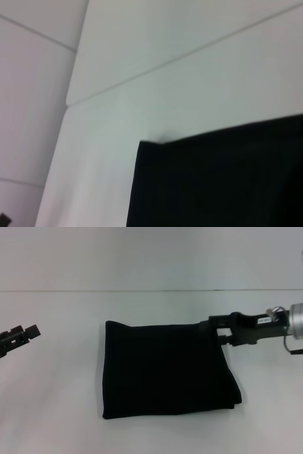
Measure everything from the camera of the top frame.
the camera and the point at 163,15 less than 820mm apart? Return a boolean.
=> true
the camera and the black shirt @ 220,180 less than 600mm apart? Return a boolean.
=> true
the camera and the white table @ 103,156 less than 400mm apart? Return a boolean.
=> false
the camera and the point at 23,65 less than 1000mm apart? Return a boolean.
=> true
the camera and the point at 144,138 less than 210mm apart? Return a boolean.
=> false
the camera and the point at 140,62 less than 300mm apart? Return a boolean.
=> false
